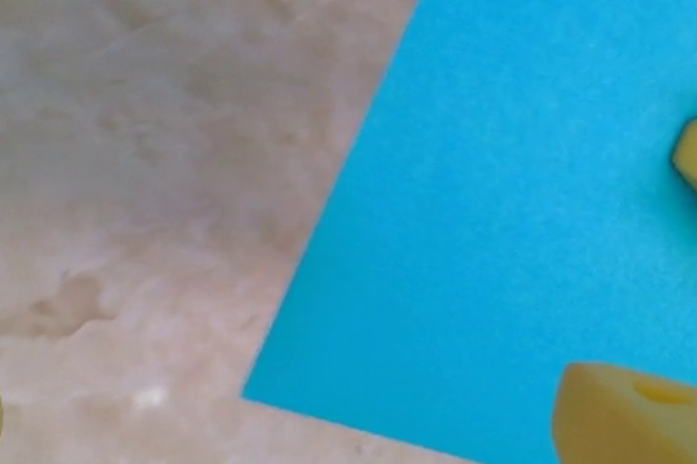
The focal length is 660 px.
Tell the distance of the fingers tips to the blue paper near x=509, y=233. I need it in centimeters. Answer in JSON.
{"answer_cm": 9.7}
